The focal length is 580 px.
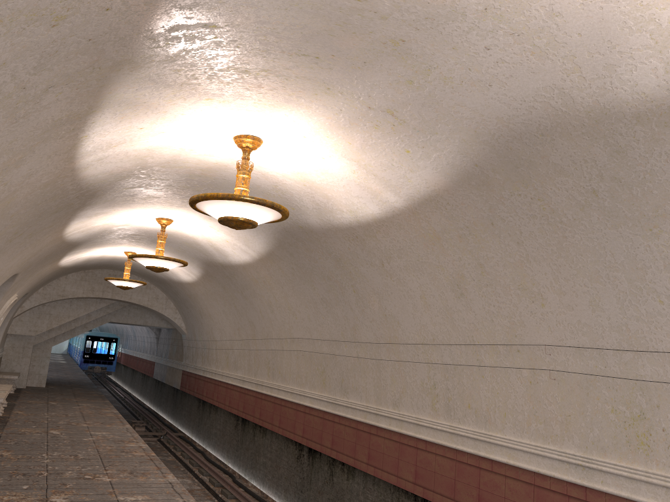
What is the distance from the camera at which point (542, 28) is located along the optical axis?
11.3 feet

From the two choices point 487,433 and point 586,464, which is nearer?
point 586,464

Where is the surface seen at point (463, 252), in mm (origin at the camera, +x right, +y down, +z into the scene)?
(1327, 17, 5988)

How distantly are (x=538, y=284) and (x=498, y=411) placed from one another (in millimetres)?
1596

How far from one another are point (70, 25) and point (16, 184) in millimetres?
2595

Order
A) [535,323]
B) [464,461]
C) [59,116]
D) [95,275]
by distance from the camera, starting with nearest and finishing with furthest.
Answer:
1. [59,116]
2. [535,323]
3. [464,461]
4. [95,275]

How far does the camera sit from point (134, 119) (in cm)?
496

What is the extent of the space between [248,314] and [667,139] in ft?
34.6

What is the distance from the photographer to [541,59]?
3690 millimetres

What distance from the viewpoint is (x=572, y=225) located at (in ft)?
15.4

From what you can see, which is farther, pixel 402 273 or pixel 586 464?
pixel 402 273

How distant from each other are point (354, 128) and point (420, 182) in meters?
0.88

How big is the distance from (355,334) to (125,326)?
2873 cm

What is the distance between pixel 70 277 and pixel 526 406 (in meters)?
16.1

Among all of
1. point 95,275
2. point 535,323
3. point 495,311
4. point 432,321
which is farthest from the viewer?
point 95,275

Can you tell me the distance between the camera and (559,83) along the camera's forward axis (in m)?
3.80

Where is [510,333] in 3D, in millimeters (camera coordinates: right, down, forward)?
(1773, 838, 5876)

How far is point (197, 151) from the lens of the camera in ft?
21.1

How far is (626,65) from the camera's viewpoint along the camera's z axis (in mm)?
3451

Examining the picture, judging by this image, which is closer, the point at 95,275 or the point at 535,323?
the point at 535,323

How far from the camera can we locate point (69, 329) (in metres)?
19.5

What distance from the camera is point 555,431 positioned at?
5.42 m

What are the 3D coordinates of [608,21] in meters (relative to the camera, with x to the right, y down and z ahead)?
(1.53, -1.29, 3.24)
